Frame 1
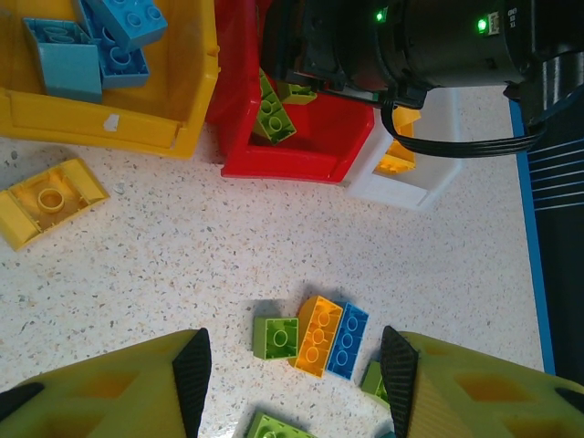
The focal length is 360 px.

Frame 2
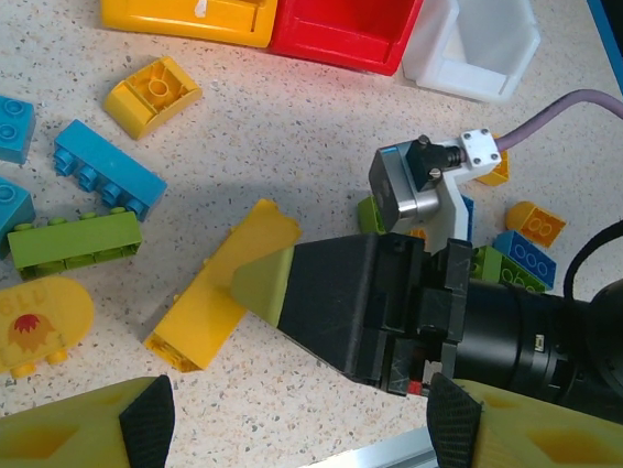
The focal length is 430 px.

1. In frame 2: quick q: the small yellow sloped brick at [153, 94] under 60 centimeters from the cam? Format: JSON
{"estimate": true}
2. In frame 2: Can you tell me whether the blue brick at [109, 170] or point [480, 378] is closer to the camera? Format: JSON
{"estimate": "point [480, 378]"}
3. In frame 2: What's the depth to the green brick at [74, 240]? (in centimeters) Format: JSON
{"estimate_cm": 22.4}
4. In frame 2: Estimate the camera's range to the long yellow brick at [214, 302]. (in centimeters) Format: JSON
{"estimate_cm": 25.0}
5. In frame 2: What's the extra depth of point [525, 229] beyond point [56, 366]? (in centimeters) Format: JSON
{"estimate_cm": 20.3}
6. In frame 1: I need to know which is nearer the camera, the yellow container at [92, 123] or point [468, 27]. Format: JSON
{"estimate": "point [468, 27]"}
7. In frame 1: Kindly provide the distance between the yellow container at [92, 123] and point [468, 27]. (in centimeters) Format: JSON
{"estimate_cm": 20.7}
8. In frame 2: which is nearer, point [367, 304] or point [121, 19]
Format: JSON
{"estimate": "point [367, 304]"}
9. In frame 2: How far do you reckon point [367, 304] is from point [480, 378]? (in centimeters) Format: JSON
{"estimate_cm": 6.3}
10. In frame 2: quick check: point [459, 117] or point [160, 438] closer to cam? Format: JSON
{"estimate": "point [160, 438]"}
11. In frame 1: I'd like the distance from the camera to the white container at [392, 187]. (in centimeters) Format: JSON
{"estimate_cm": 36.0}
